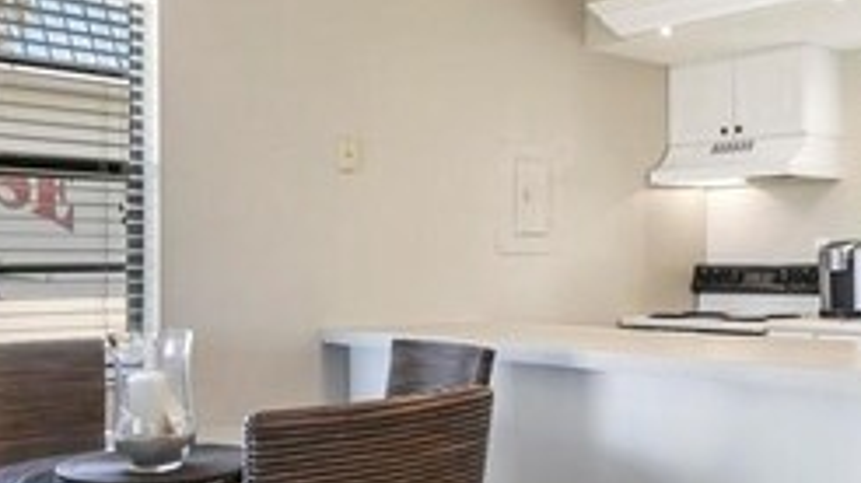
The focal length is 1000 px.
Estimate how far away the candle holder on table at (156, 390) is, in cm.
209.0
